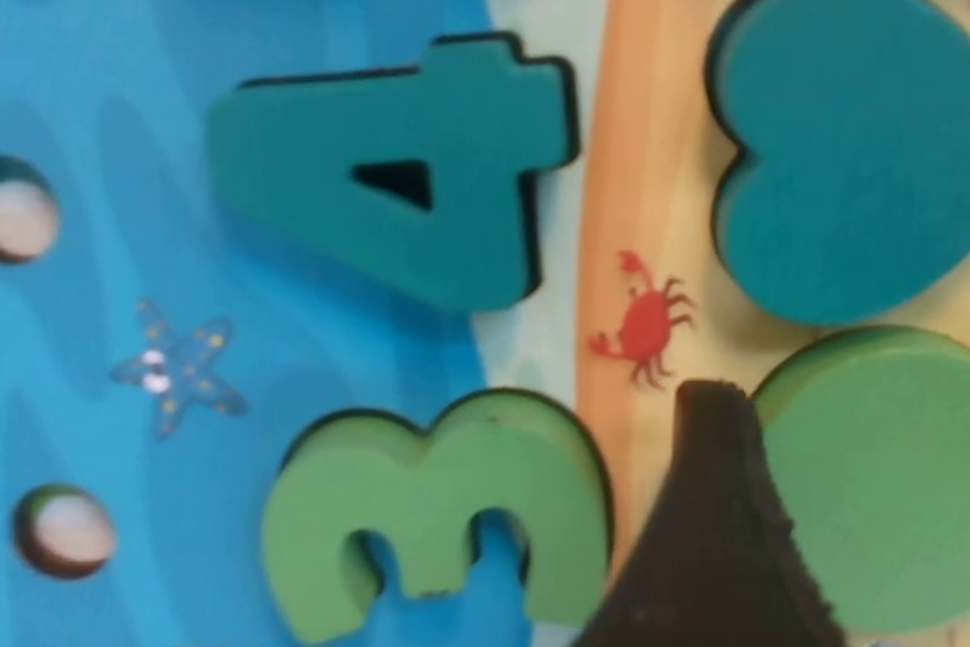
Query: Is the teal heart wider than a width of 0.047 meters? Yes or no?
Result: No
Query: Tell me whether the small green wooden disc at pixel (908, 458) needs to go down or up in the image to reach the teal heart.
Result: up
Query: For horizontal centring in the photo, must the small green wooden disc travel left or right?
Result: left
Query: Does the teal heart need to be pushed right or left to be horizontally centred in the photo?
Result: left
